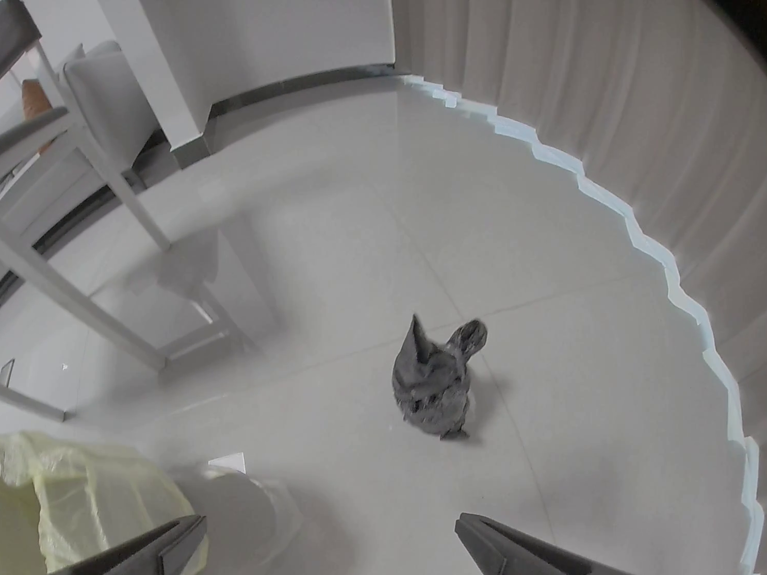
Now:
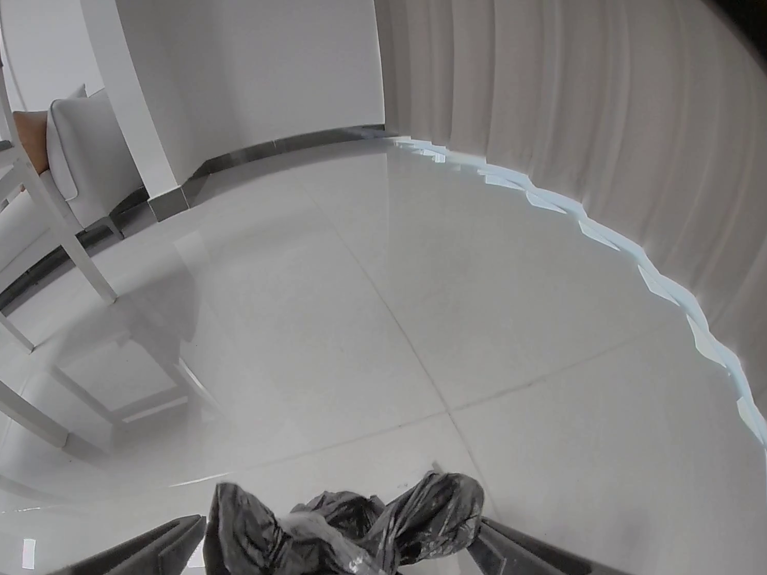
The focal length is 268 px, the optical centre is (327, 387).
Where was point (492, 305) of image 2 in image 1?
[495, 247]
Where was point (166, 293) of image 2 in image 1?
[225, 236]
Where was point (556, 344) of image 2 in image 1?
[540, 278]
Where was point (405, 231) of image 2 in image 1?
[426, 182]
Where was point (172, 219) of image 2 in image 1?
[194, 167]
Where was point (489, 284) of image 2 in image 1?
[493, 231]
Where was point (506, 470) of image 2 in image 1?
[501, 354]
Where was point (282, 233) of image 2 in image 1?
[319, 181]
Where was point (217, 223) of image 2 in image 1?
[250, 170]
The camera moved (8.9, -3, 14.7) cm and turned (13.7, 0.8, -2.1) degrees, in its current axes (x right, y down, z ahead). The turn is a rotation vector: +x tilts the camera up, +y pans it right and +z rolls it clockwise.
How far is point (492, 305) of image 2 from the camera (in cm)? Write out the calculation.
In image 1: (495, 247)
Lens distortion: too large to triangulate
Depth by eye ≈ 33.5 cm
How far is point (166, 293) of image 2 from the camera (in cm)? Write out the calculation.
In image 1: (225, 236)
Lens distortion: too large to triangulate
Depth by eye ≈ 48.0 cm
